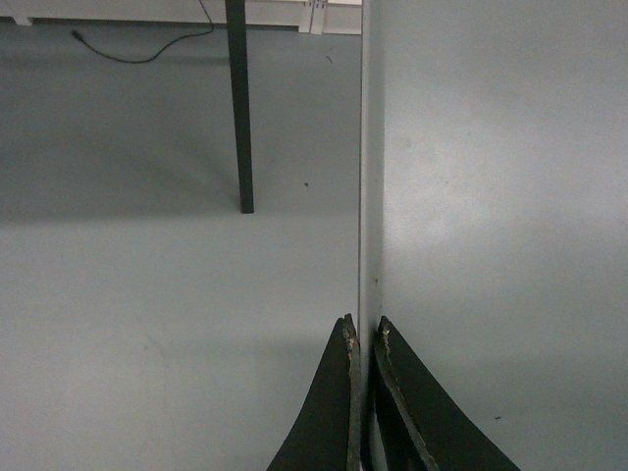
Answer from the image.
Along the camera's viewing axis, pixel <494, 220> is 11.1 cm out.
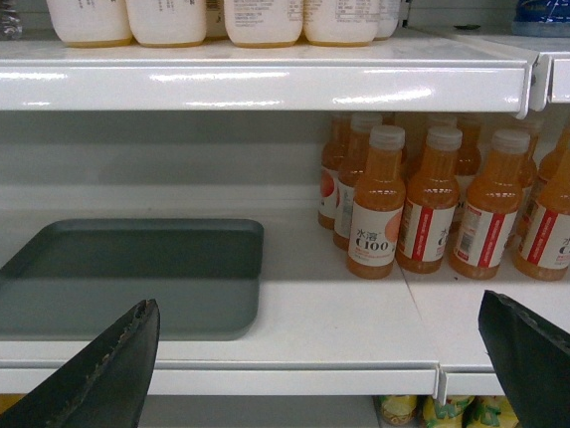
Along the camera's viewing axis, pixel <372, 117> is 51.8 cm out.
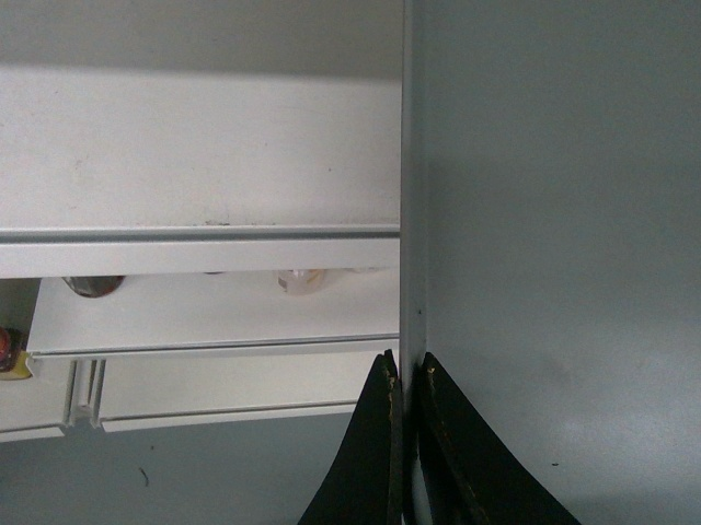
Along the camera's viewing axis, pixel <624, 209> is 12.2 cm out.
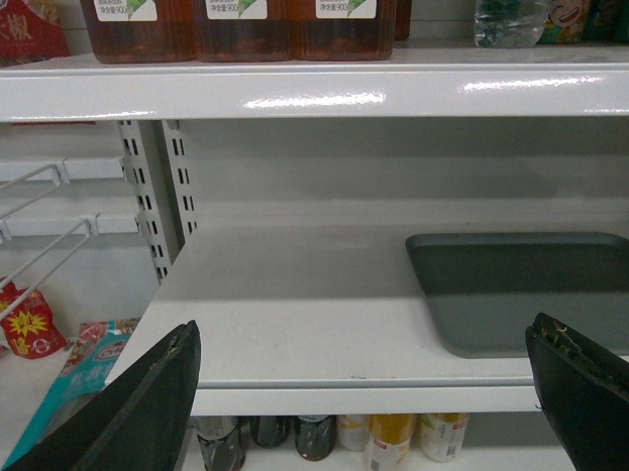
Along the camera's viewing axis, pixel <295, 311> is 50.2 cm out.
